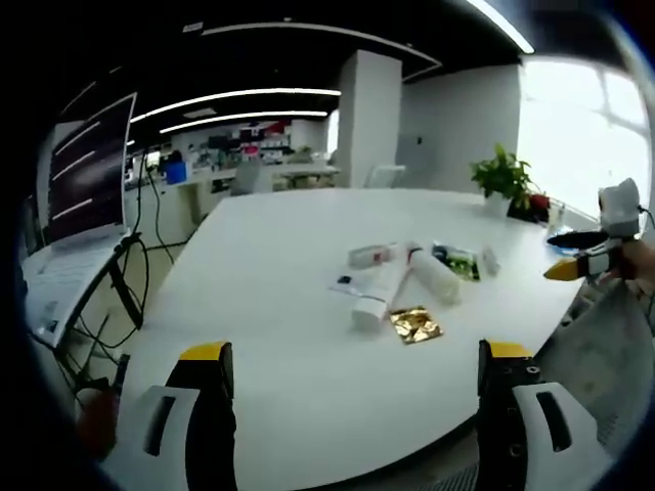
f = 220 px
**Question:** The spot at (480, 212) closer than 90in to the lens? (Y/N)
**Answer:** Y

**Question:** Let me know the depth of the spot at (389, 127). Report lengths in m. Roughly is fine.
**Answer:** around 2.57m

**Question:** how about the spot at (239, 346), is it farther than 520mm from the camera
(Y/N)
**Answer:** N

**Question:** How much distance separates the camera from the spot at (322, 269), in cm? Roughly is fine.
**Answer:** around 41cm

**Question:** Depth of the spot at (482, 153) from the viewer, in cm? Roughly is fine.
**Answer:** around 207cm

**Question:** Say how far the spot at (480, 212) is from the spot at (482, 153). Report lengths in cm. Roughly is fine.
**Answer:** around 174cm

